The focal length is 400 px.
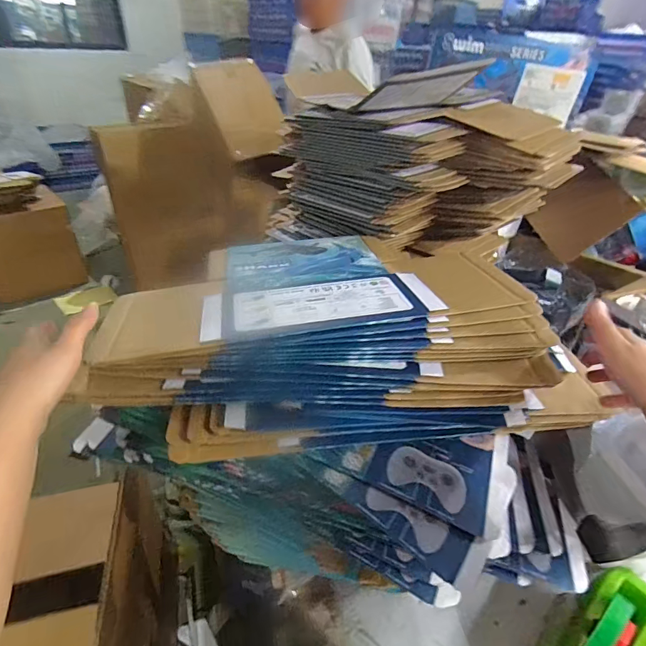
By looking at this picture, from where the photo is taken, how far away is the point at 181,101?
82.46 inches

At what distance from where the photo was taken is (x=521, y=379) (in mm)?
363

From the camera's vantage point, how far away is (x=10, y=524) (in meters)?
0.262

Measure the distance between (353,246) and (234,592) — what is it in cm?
103.9

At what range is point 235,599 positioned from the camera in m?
1.093

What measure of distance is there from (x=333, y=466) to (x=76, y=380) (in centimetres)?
26.3

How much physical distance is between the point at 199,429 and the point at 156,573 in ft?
2.352

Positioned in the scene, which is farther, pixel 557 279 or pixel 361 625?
pixel 557 279

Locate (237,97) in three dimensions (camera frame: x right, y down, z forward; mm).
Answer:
(-321, -845, 1510)

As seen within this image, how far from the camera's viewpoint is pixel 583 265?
88.7 centimetres

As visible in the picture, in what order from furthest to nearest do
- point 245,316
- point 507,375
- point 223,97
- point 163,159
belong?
point 163,159, point 223,97, point 245,316, point 507,375

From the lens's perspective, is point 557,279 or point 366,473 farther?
point 557,279

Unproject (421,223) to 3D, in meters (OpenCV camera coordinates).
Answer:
(0.159, -0.161, 0.648)

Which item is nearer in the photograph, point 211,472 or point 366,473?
point 366,473

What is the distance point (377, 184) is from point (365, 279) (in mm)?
193

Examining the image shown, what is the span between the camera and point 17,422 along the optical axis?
283mm

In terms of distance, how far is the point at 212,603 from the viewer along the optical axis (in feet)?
3.607

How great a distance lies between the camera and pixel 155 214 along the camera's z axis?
213.8cm

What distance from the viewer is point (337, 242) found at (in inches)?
23.34

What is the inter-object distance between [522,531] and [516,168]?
1.464 ft

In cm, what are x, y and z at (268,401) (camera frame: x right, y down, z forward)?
(-5.3, 7.6, 39.1)

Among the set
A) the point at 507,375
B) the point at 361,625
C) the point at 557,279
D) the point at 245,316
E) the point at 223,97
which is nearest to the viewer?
the point at 507,375

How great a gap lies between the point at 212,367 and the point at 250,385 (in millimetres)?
42
